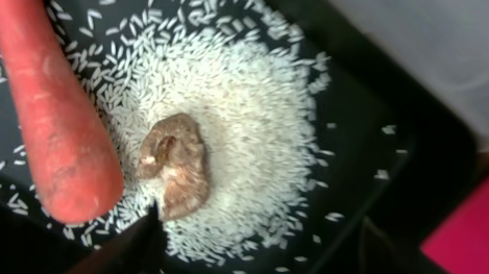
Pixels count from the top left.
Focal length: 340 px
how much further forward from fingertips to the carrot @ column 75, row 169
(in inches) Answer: 2 inches.
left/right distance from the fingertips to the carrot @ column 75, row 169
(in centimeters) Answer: 8 centimeters to the left.
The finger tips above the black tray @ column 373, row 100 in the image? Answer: No.
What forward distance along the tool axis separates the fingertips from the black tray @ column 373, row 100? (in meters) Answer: 0.10 meters.
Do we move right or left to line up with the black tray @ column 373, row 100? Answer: Right.
